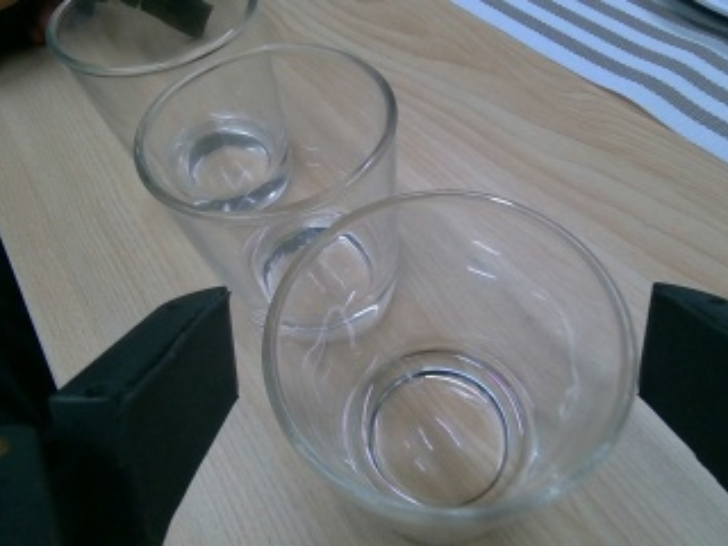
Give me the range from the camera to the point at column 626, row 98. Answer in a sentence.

The estimated depth of the point at column 626, row 98 from the camera is 255 mm.

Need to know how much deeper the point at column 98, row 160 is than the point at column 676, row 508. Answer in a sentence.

Behind the point at column 676, row 508, at a greater camera distance, sits the point at column 98, row 160, by 118 mm.

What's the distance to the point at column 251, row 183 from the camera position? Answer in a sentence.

Looking through the camera, the point at column 251, row 183 is about 243 mm away.

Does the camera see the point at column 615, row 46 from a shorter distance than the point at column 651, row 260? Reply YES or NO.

NO

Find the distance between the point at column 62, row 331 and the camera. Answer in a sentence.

The estimated depth of the point at column 62, row 331 from the camera is 210 mm.

